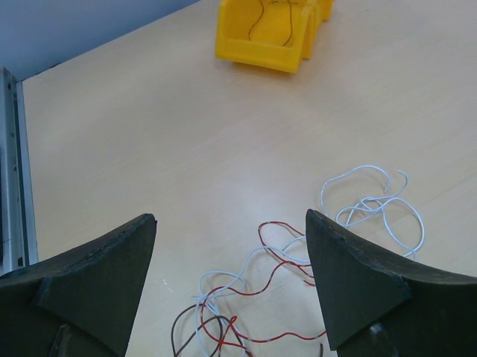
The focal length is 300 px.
1. What is the remaining forward travel for the fingers to reach the yellow bin near (270,33)?
37.8 centimeters.
2. Lateral shift needed to align the end effector with the yellow bin near (270,33)?
5.5 centimeters to the right.
